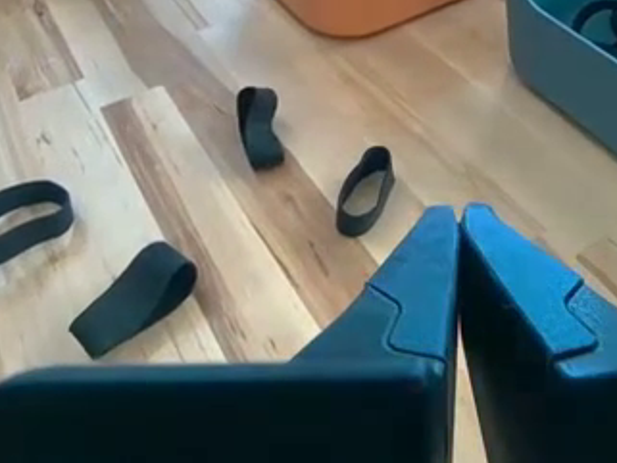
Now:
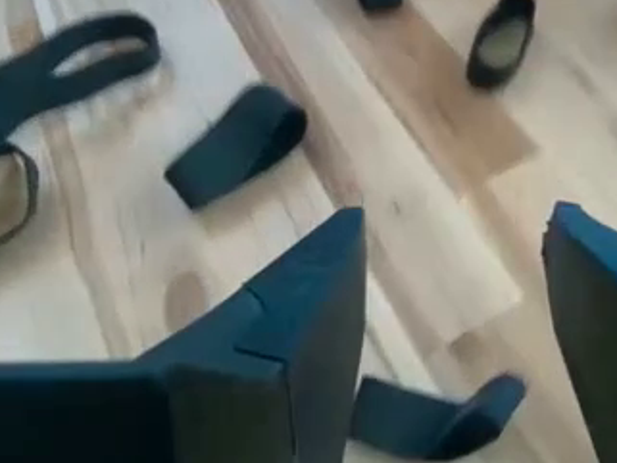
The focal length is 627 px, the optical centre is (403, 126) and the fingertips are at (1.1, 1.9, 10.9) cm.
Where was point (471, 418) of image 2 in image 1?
out of view
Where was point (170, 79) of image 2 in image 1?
[81, 239]
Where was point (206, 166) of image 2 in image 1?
[107, 318]
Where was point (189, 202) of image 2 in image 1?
[90, 352]
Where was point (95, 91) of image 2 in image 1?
[13, 254]
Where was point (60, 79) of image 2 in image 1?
out of view
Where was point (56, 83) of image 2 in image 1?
out of view
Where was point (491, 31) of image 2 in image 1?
[355, 185]
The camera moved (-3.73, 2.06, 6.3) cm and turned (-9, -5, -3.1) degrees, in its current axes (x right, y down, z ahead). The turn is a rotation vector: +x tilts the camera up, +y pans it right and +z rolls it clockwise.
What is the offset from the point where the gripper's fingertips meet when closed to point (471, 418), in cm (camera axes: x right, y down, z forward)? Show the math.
Same point in image 1: out of view, so can't triangulate
Depth by eye ≈ 20.0 cm
Right of the camera = (x - centre x) · depth / focal length = (471 - 403) · 20.0 / 627 = 2.2 cm
Down from the camera = (y - centre y) · depth / focal length = (418 - 126) · 20.0 / 627 = 9.3 cm
From the fingertips = (right, down, depth) - fingertips = (2.2, 9.3, 20.0) - (1.1, 1.9, 10.9) = (1.1, 7.4, 9.1) cm
Would closing now pinch that exact spot? no
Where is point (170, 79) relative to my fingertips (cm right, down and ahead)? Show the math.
Same point in image 1: (81, 239)
Lens distortion: small
With the camera's turn undone = (81, 239) rotated by (9, 5, 3.1) degrees = (148, 122)
Disparity in y = 122 - 79 = 43 px
Pixels from centre = 122 - 126 = -4 px
Depth = (focal length · move down - pixels from centre · move ahead) / disparity = (627 · 2.06 - (-4) · 6.3) / 43 = (1291.62 - (-25.2)) / 43 = 1316.82 / 43 = 30.6 cm
Right of the camera = (x - centre x) · depth / focal length = (170 - 403) · 30.6 / 627 = -11.4 cm
Down from the camera = (y - centre y) · depth / focal length = (79 - 126) · 30.6 / 627 = -2.3 cm
From the fingertips = (right, down, depth) - fingertips = (-11.4, -2.3, 30.6) - (1.1, 1.9, 10.9) = (-12.5, -4.2, 19.7) cm
Would closing now pinch that exact spot? no
